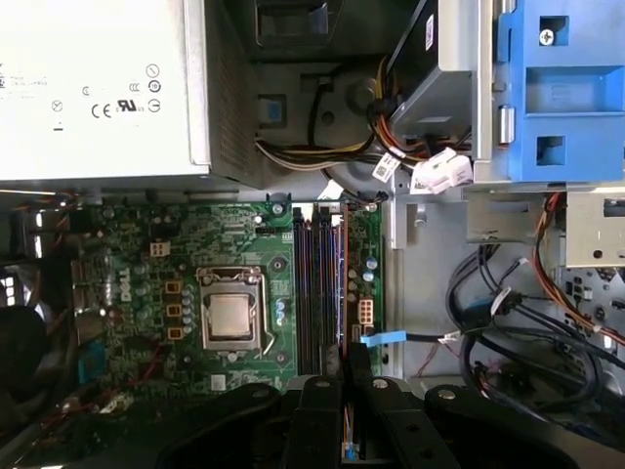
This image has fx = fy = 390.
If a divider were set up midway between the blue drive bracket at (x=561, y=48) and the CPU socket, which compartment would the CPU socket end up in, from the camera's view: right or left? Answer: left
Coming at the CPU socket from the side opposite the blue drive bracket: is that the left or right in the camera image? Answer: left
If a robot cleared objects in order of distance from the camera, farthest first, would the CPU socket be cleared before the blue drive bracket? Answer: yes
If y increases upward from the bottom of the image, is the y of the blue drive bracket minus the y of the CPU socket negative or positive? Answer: positive
